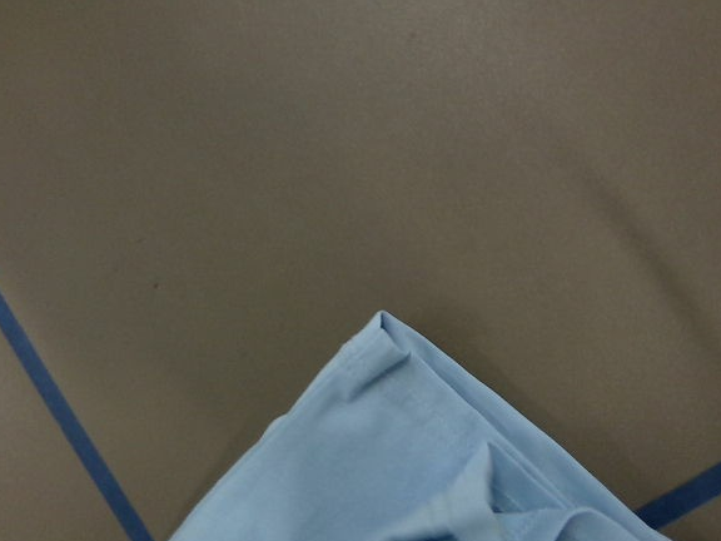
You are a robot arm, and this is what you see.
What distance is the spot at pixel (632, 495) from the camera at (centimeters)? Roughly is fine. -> 21cm
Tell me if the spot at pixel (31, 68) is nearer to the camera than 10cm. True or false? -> False
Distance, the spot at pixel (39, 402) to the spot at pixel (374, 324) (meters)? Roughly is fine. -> 0.16m
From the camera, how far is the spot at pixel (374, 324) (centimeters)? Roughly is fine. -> 23cm
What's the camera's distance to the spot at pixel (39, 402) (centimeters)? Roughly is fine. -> 27cm
